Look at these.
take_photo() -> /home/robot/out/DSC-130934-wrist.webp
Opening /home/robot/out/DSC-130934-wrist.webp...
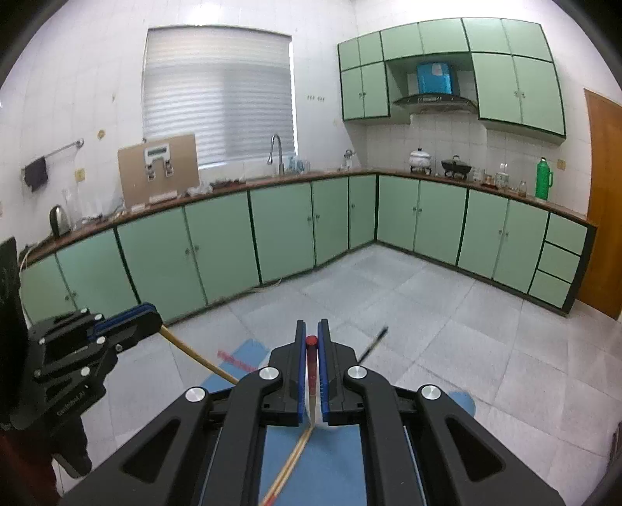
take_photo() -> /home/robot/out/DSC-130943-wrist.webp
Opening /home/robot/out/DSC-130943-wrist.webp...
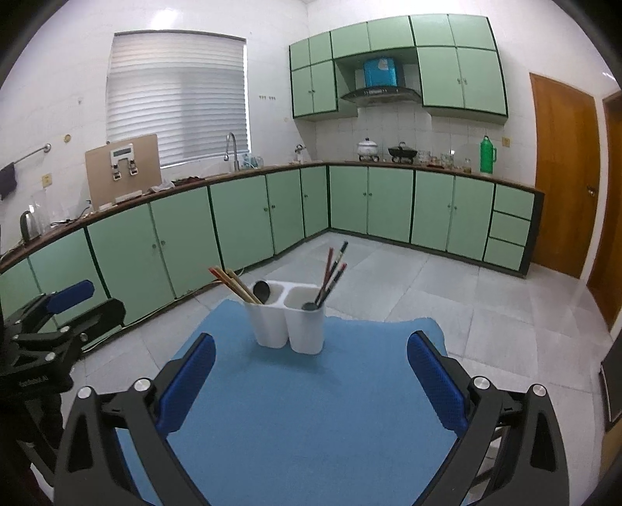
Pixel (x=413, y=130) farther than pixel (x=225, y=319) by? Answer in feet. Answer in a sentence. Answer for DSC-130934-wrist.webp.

From the camera, pixel (x=413, y=130) is more distant than pixel (x=225, y=319) by 2.4 ft.

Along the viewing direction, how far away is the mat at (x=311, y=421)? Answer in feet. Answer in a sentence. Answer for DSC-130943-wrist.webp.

The distance from the camera to the mat at (x=311, y=421) comes out to 1.1 ft.

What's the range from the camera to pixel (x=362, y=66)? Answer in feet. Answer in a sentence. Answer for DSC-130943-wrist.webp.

The distance from the camera to pixel (x=362, y=66) is 6.6 ft.

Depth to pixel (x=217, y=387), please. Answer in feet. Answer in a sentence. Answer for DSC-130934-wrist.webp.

The z-distance from the camera to pixel (x=217, y=387) is 1.5 ft.

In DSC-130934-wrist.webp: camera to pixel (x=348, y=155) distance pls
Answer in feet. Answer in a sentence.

From the lens, pixel (x=348, y=155) is about 8.2 ft away.

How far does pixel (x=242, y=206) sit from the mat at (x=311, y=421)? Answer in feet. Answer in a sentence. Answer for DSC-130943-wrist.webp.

The real-world distance between the mat at (x=311, y=421) and pixel (x=242, y=206) is approximately 5.3 ft.

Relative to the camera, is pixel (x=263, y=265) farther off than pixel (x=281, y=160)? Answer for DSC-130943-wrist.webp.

No.

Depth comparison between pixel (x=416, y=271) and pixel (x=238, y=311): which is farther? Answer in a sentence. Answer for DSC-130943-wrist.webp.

Checking pixel (x=416, y=271) against pixel (x=238, y=311), the farther from the camera turns out to be pixel (x=416, y=271).

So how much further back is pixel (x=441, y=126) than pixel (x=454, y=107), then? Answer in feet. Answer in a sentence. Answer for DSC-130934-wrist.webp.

Pixel (x=441, y=126) sits deeper in the scene than pixel (x=454, y=107), by 1.3 ft.

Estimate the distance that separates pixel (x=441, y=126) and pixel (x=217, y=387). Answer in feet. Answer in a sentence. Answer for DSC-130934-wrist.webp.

From pixel (x=441, y=126) to pixel (x=217, y=387) it is 9.2 ft.

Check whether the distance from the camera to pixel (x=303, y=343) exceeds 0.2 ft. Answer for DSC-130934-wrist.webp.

Yes.

